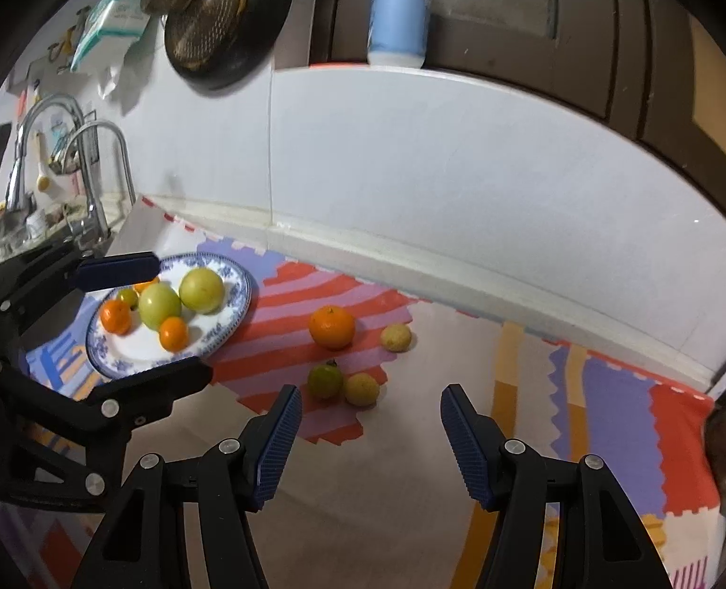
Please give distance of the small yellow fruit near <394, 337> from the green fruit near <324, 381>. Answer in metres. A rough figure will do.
0.08 m
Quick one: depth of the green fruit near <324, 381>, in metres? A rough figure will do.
0.21 m
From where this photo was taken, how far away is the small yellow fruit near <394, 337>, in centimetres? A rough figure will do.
26 cm
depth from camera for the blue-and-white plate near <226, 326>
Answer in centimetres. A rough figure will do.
26 cm
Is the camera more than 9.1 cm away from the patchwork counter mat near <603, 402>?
Yes
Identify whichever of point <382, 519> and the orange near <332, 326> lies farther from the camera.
The orange near <332, 326>
